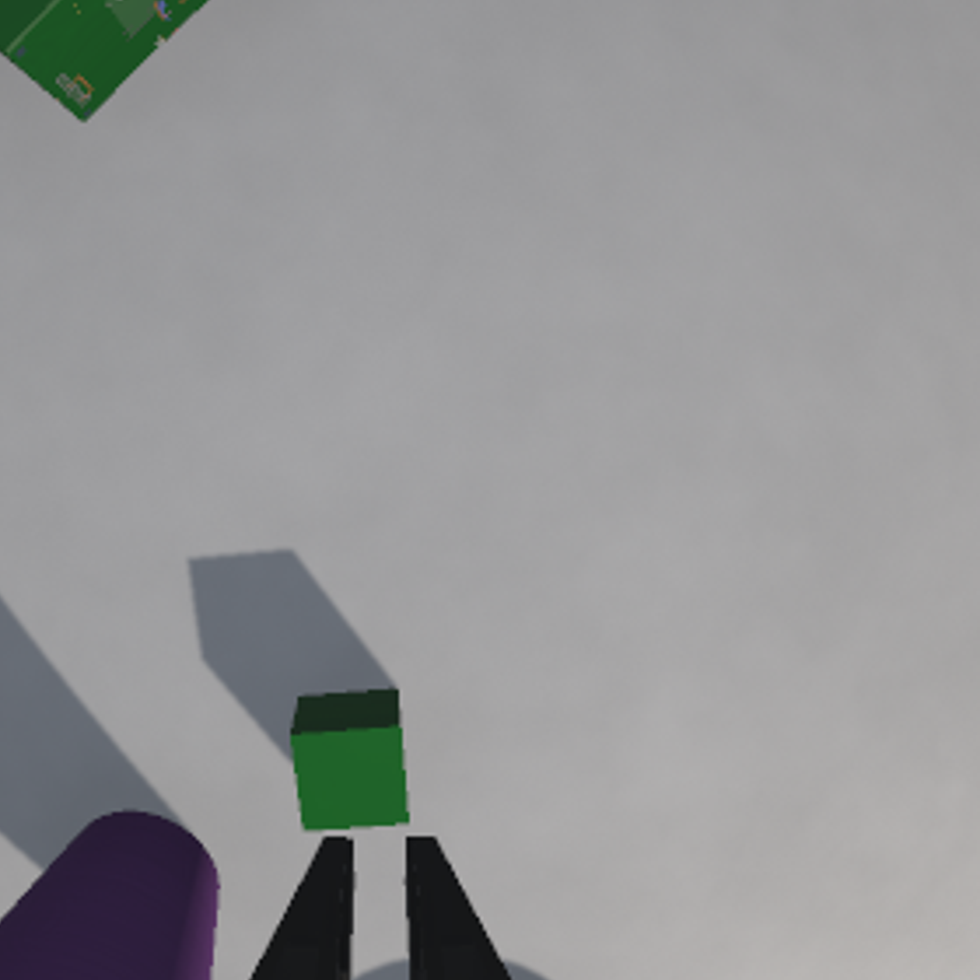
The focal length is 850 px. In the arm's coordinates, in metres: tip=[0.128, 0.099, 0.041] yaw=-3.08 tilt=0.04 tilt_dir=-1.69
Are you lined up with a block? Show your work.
Block: pixel (348, 761)
Spot straight below the gripper: (375, 629)
Gap right in the image ≈ -0.008 m
Gap up in the image ≈ -0.030 m
Image right, in the arm's axes = (cos(yaw), sin(yaw)) = (cos(-3.08), sin(-3.08)) = (-0.998, -0.062)
Image up, in the arm's axes = (-sin(yaw), cos(yaw)) = (0.062, -0.998)
Move = gap right × image right + gap up × image up = -0.008 × (-0.998, -0.062) + (-0.030) × (0.062, -0.998) = (0.006, 0.030) m
Target = tip + move = (0.128, 0.099) + (0.006, 0.030) = (0.134, 0.129) m
Distance to move = √(0.006² + 0.030²) = 0.031 m
Lined up (within 0.02 m)? 0.031 ≥ 0.02, so no
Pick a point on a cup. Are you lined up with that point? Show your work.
Cup: pixel (89, 974)
Spot straight below the gripper: (375, 629)
Gap right in the image ≈ -0.068 m
Gap up in the image ≈ -0.057 m
Image right, in the arm's axes = (cos(yaw), sin(yaw)) = (cos(-3.08), sin(-3.08)) = (-0.998, -0.062)
Image up, in the arm's axes = (-sin(yaw), cos(yaw)) = (0.062, -0.998)
Move = gap right × image right + gap up × image up = -0.068 × (-0.998, -0.062) + (-0.057) × (0.062, -0.998) = (0.064, 0.061) m
Target = tip + move = (0.128, 0.099) + (0.064, 0.061) = (0.192, 0.160) m
Distance to move = √(0.064² + 0.061²) = 0.088 m
Lined up (within 0.02 m)? 0.088 ≥ 0.02, so no
